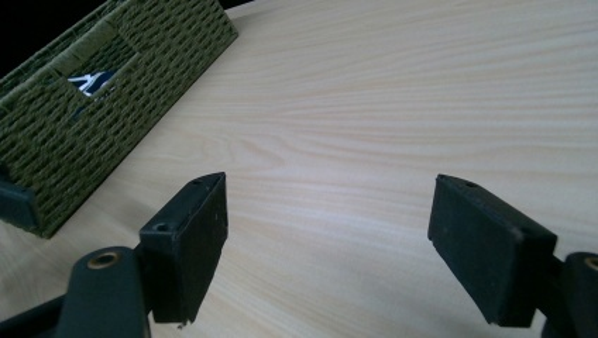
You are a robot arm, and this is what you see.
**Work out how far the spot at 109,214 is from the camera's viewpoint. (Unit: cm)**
About 31.3 cm from the camera.

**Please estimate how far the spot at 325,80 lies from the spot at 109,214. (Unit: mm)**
Straight line: 256 mm.

